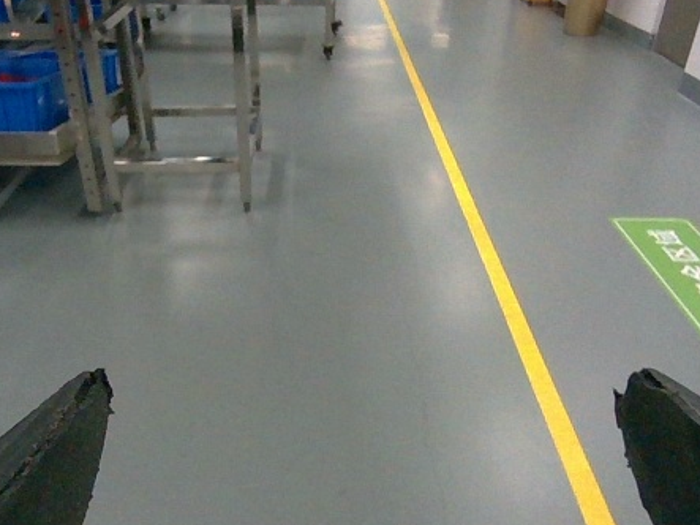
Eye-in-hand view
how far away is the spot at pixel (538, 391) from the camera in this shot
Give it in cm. 153.9 centimeters
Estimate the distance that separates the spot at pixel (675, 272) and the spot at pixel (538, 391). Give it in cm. 78.2 centimeters
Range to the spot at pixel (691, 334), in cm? 175.7 centimeters
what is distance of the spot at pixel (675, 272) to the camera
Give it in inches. 79.6 inches
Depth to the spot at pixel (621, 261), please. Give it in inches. 81.1 inches
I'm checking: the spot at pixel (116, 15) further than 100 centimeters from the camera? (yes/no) yes
